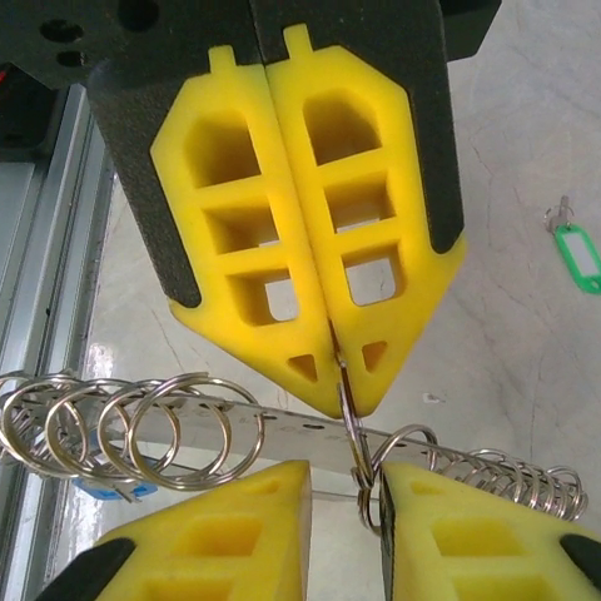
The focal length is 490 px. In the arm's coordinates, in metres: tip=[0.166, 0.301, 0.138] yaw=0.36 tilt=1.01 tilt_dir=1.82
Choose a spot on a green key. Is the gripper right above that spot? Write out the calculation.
Green key: at (580, 257)
Going straight down, the gripper lands at: (296, 548)
Offset right in the picture ≈ 0.162 m
Offset up in the picture ≈ 0.154 m
Picture right, in the arm's axes = (cos(yaw), sin(yaw)) = (cos(0.36), sin(0.36)) = (0.936, 0.352)
Picture up, in the arm's axes = (-sin(yaw), cos(yaw)) = (-0.352, 0.936)
Move = offset right × picture right + offset up × picture up = 0.162 × (0.936, 0.352) + 0.154 × (-0.352, 0.936) = (0.097, 0.201) m
New position = tip + move = (0.166, 0.301) + (0.097, 0.201) = (0.263, 0.502) m
Length of the move = √(0.097² + 0.201²) = 0.223 m
Lined up (within 0.02 m)? 0.223 ≥ 0.02, so no
